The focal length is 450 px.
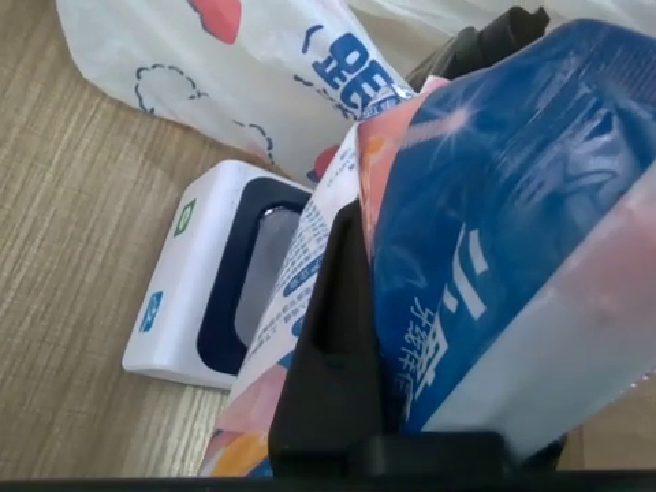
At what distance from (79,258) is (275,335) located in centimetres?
12.5

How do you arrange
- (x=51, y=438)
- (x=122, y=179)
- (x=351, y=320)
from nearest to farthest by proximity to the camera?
(x=351, y=320), (x=51, y=438), (x=122, y=179)

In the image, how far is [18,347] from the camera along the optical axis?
0.176 meters

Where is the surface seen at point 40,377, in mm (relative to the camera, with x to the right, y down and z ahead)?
(-114, 52, 178)

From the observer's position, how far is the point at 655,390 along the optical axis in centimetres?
32.2

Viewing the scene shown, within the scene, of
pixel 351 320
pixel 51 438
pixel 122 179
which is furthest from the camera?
pixel 122 179

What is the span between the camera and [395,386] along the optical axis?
0.244ft

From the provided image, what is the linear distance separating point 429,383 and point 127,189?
189mm

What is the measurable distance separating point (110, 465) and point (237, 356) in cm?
7.7

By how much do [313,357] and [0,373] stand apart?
0.158 meters

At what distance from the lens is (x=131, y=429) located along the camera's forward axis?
19.1 centimetres

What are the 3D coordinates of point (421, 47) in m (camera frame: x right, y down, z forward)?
(0.069, -0.146, 0.319)

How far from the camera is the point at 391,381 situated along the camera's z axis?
2.98 inches

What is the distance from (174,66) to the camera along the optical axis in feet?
0.669

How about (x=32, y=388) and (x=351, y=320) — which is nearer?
(x=351, y=320)

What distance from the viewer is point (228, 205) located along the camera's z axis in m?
0.177

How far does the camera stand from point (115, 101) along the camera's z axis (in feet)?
0.716

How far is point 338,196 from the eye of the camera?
0.414ft

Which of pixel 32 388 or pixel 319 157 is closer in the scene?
pixel 32 388

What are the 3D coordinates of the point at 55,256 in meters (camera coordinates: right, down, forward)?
(-0.115, 0.004, 0.190)

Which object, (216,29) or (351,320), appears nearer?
(351,320)

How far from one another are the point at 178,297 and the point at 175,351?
0.063 feet

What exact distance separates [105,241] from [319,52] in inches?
4.93
